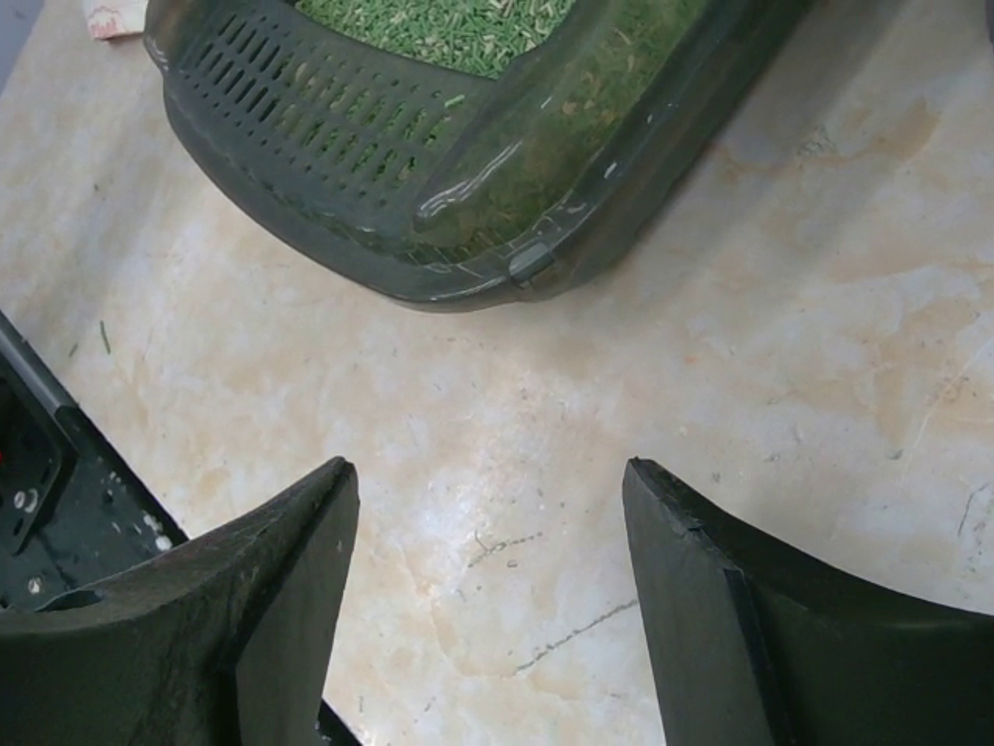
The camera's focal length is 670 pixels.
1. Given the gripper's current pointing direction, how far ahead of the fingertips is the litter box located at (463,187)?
2.9 in.
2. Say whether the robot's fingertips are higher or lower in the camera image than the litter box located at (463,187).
Lower.
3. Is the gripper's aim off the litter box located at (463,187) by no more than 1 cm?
No.
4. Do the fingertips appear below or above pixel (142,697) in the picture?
Above.
